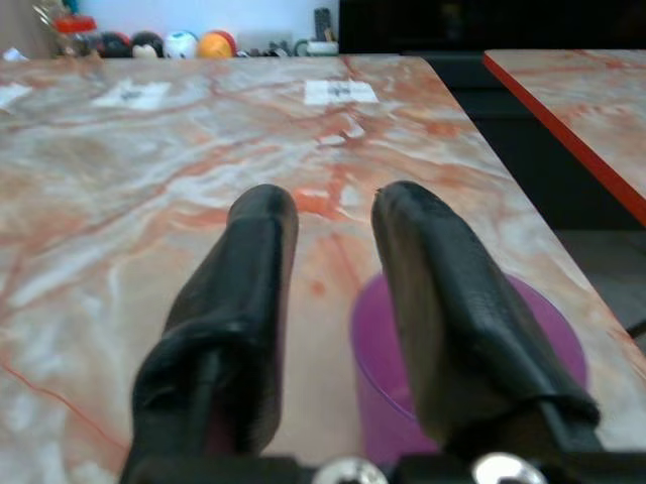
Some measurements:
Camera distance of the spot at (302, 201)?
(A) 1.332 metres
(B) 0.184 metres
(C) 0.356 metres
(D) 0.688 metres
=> C
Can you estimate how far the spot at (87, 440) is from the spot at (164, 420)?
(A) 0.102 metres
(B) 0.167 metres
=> B
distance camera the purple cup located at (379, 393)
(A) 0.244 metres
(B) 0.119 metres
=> B
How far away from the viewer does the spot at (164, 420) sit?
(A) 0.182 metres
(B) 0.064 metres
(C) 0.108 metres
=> B
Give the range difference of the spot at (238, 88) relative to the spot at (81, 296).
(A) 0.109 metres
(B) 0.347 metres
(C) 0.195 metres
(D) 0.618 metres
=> B
